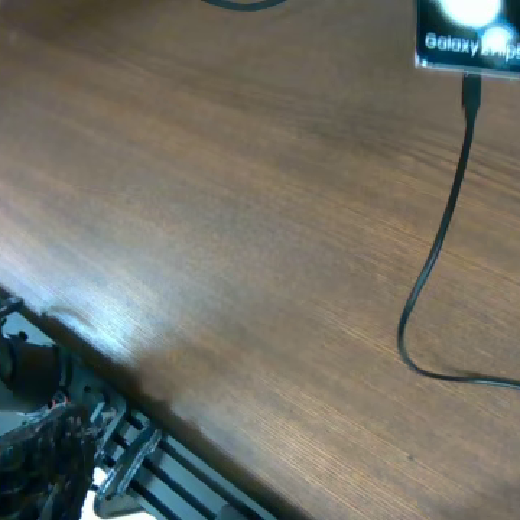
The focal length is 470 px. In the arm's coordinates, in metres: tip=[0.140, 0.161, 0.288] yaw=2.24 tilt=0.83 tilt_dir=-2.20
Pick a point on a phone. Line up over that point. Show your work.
Phone: at (477, 36)
Where the gripper would land: (431, 437)
Offset right in the picture ~ 0.054 m
Offset up in the picture ~ 0.211 m
Picture right, in the arm's axes = (cos(yaw), sin(yaw)) = (cos(2.24), sin(2.24)) = (-0.620, 0.784)
Picture up, in the arm's axes = (-sin(yaw), cos(yaw)) = (-0.784, -0.620)
Move = offset right * picture right + offset up * picture up = 0.054 * (-0.620, 0.784) + 0.211 * (-0.784, -0.620) = (-0.199, -0.088) m
Goal = tip + move = (0.140, 0.161) + (-0.199, -0.088) = (-0.059, 0.073) m
Distance to move = sqrt((-0.199)**2 + (-0.088)**2) = 0.218 m
Lined up before the move (within 0.02 m)? 0.218 >= 0.02, so no
